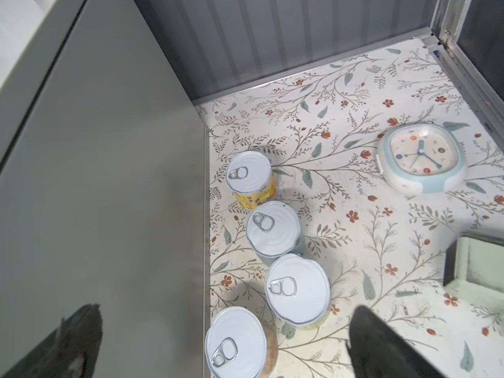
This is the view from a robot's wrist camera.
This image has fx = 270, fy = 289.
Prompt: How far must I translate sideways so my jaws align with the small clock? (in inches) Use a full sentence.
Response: The sideways correction needed to align the end effector with the small clock is 11.1 inches right.

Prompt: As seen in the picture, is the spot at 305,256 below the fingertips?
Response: No.

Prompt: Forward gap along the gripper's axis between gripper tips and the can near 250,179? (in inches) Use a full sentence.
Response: The along-axis distance from the fingertips to the can near 250,179 works out to 12.1 inches.

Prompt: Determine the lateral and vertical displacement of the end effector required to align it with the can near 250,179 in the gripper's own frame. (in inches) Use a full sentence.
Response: The sideways and vertical offset from the gripper's axis to the can near 250,179 is 1.8 inches right and 4.6 inches down.

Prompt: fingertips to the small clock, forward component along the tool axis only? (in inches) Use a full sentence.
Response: The axial distance from the jaws to the small clock is 11.1 inches.

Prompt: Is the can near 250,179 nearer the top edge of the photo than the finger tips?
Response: Yes.

